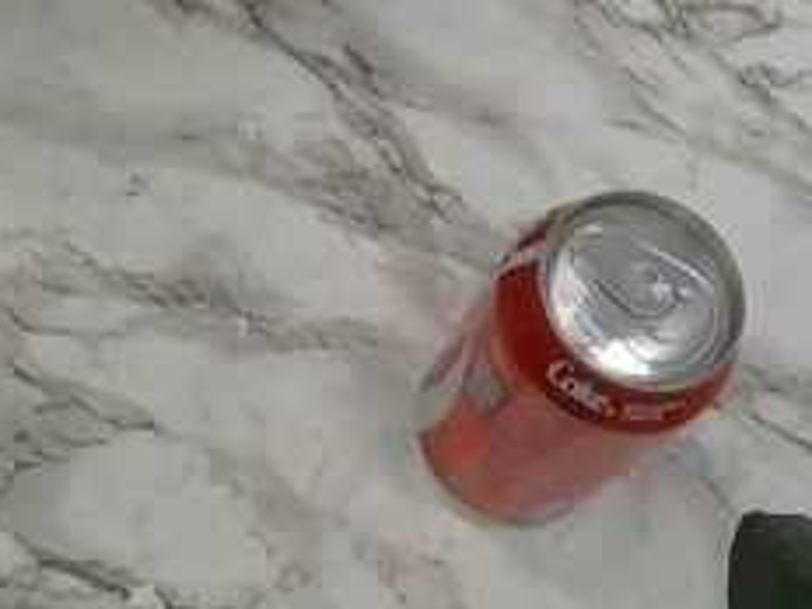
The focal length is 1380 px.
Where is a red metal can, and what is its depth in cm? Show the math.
Pixel: (600, 337)
Endpoints: (503, 259), (650, 451)
Span in pixels = √((650 − 503)² + (451 − 259)²) = 242 px
Actual span ≈ 6.2 cm
Distance = focal length × actual span / span in pixels = 1380 × 6.2 / 242 = 35.4 cm
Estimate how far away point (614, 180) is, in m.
0.49
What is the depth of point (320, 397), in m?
0.43
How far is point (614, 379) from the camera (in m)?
0.33
